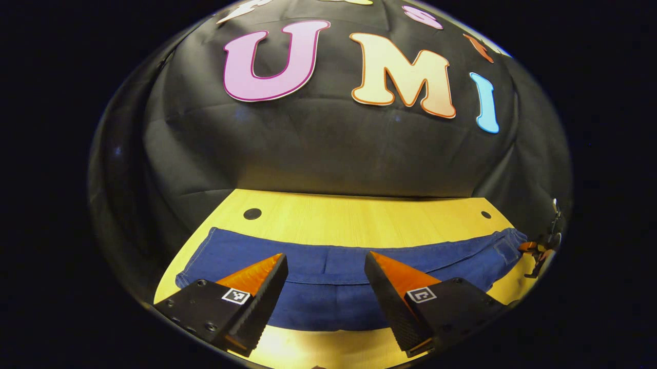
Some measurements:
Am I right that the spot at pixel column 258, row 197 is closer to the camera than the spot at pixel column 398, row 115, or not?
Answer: no
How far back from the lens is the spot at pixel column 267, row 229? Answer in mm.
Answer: around 381 mm
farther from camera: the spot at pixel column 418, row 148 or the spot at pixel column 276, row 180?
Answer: the spot at pixel column 276, row 180
